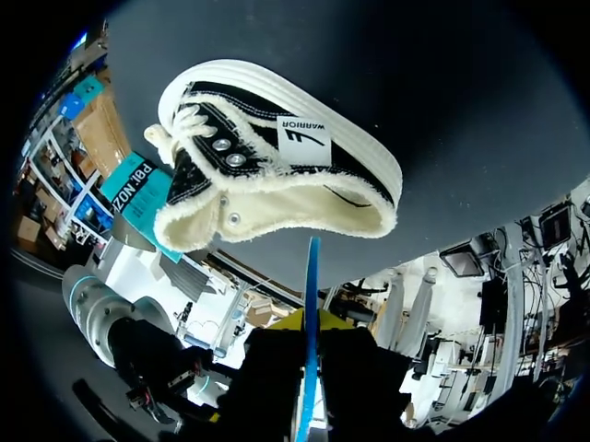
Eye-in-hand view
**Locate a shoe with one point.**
column 276, row 175

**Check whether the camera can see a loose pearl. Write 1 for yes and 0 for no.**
0

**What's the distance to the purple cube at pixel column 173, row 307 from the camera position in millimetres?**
No purple cube in view, so I can't say.

